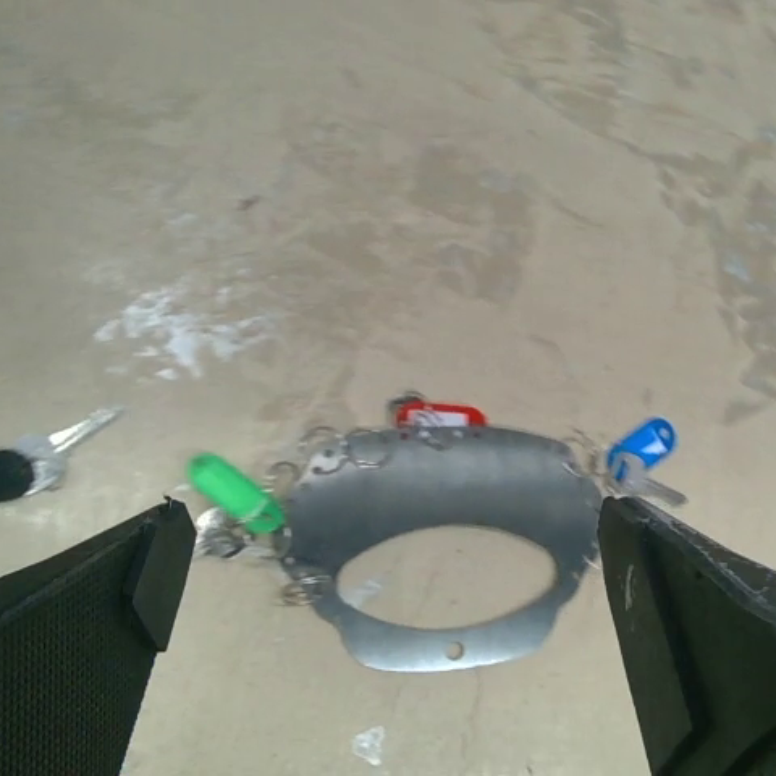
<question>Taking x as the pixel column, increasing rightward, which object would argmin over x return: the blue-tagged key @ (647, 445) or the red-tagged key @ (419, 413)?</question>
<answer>the red-tagged key</answer>
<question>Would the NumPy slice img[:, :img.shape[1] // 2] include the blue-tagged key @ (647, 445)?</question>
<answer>no</answer>
